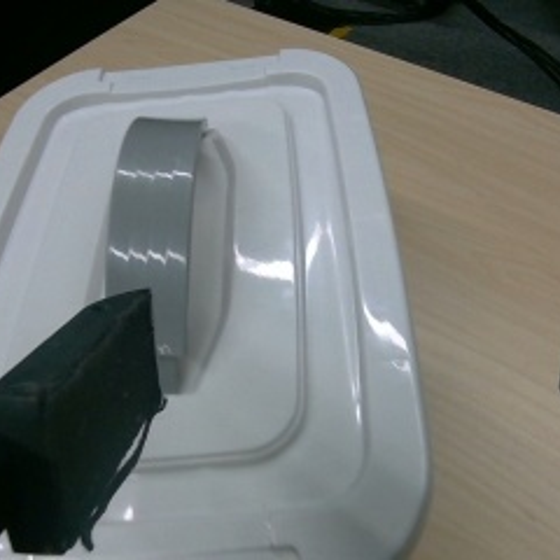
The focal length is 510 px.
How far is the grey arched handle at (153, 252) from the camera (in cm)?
17.4
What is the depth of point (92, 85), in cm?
25.2
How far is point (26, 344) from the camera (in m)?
0.181
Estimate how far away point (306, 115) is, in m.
0.234
